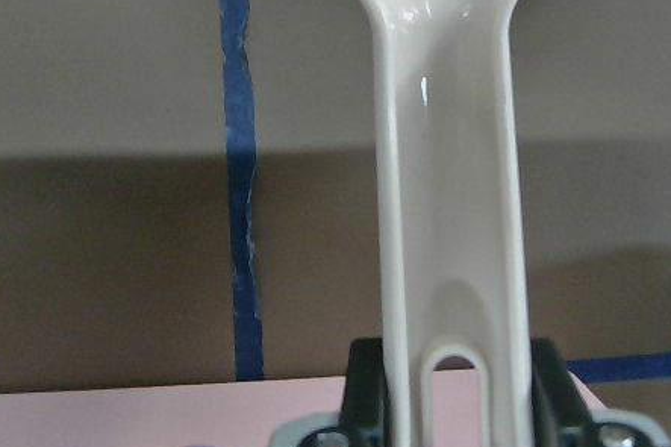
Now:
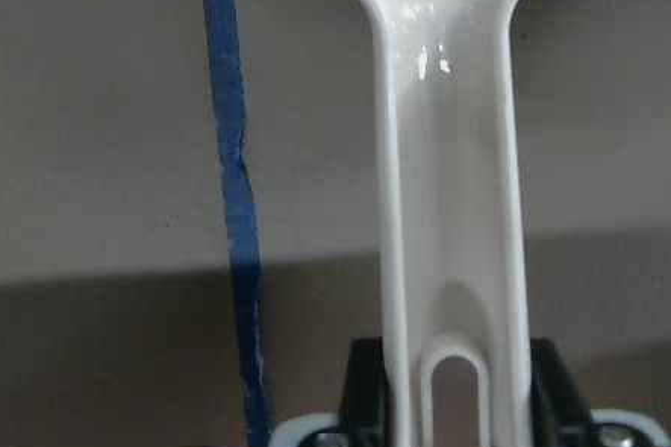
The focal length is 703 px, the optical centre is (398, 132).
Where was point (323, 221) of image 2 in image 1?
[319, 116]
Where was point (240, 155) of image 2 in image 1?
[242, 45]
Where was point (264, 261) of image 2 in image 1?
[260, 151]
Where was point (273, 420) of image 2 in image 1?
[260, 303]
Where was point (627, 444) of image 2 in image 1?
on the gripper
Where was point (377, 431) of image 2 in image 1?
on the gripper
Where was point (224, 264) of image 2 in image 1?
[221, 151]
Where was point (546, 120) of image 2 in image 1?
[536, 32]
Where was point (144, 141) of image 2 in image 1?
[150, 27]
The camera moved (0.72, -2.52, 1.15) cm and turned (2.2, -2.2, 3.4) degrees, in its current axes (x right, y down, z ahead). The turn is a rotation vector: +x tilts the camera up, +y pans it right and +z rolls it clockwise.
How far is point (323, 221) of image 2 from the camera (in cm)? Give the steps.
Match in image 1: (319, 116)
Lens distortion: small
With the camera's turn undone = (319, 116) rotated by (-2.2, 2.2, -3.4) degrees = (346, 147)
Disparity in y = 147 - 221 = -74 px
Pixels from centre = 147 - 132 = 15 px
Depth = (focal length * move down - pixels from centre * move ahead) / disparity = (703 * (-2.52) - 15 * 1.15) / (-74) = (-1771.56 - 17.25) / (-74) = -1788.81 / (-74) = 24.2 cm
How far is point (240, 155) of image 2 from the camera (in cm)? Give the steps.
Match in image 1: (242, 45)
Lens distortion: small
With the camera's turn undone = (242, 45) rotated by (-2.2, 2.2, -3.4) degrees = (267, 81)
Disparity in y = 81 - 155 = -74 px
Pixels from centre = 81 - 132 = -51 px
Depth = (focal length * move down - pixels from centre * move ahead) / disparity = (703 * (-2.52) - (-51) * 1.15) / (-74) = (-1771.56 - (-58.65)) / (-74) = -1712.91 / (-74) = 23.1 cm
